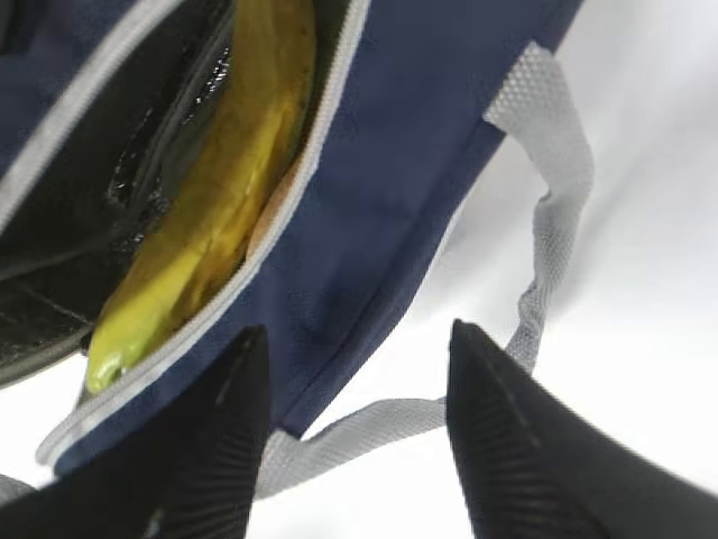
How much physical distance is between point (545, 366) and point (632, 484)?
0.797ft

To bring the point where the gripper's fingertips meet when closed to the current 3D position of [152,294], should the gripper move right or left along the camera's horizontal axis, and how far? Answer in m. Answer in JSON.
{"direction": "left", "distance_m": 0.071}

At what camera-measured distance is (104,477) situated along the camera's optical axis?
0.068 m

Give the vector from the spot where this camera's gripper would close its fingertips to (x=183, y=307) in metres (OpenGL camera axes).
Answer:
(-0.061, 0.005, -0.070)

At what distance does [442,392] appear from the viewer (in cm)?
31.3

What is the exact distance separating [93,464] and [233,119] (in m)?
0.160

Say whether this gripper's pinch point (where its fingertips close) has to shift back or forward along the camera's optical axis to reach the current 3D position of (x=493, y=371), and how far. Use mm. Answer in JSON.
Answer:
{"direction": "back", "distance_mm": 26}

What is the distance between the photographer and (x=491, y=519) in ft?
0.296

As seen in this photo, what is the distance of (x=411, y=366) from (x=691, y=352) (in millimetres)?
143

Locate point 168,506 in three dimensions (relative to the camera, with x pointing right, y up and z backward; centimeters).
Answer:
(-2.1, -2.8, -6.1)

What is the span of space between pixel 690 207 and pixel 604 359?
3.51 inches

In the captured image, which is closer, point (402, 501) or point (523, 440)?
point (523, 440)

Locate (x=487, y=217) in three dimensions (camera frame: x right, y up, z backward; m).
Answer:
(0.070, 0.018, -0.309)

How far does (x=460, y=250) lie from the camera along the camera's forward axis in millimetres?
315

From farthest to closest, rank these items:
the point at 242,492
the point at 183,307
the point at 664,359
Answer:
1. the point at 664,359
2. the point at 183,307
3. the point at 242,492

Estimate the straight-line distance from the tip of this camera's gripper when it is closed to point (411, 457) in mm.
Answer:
215

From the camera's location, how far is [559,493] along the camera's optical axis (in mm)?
64

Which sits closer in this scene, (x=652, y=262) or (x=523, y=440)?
(x=523, y=440)

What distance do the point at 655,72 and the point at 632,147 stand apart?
0.121ft

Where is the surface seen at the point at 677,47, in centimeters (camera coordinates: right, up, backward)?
(14.9, 9.5, -26.3)

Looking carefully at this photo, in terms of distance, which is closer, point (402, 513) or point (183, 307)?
point (183, 307)

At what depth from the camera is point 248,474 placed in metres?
0.101

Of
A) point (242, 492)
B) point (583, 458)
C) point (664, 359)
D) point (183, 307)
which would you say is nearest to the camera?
point (583, 458)

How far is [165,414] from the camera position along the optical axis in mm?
84

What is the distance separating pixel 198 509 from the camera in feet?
0.234

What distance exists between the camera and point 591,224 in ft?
0.971

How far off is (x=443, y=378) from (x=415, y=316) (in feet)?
0.127
